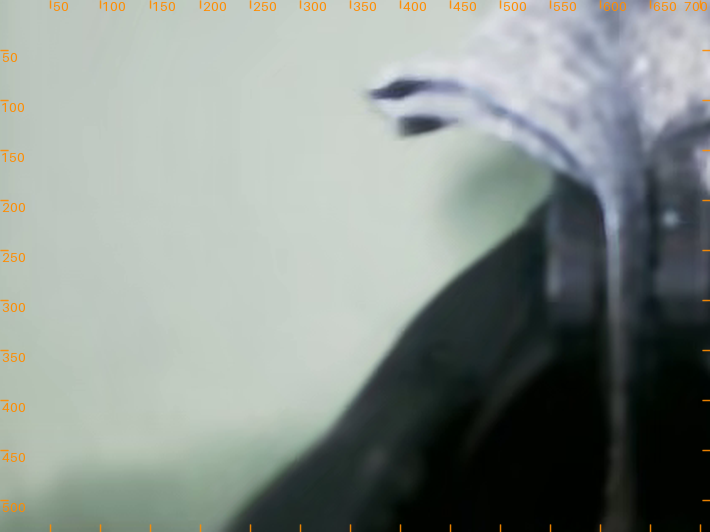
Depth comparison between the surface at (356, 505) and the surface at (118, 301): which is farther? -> the surface at (118, 301)
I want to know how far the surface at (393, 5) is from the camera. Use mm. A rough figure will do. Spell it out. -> one hundred eighty-three millimetres
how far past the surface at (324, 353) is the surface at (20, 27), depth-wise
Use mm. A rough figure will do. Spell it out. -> thirty-two millimetres
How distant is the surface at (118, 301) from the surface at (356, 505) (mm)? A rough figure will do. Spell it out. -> one hundred thirty-six millimetres
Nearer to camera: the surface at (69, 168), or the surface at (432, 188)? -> the surface at (432, 188)
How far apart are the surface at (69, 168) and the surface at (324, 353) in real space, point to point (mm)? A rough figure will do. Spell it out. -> sixty-five millimetres
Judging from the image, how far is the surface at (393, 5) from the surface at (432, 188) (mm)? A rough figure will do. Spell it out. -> thirty-seven millimetres
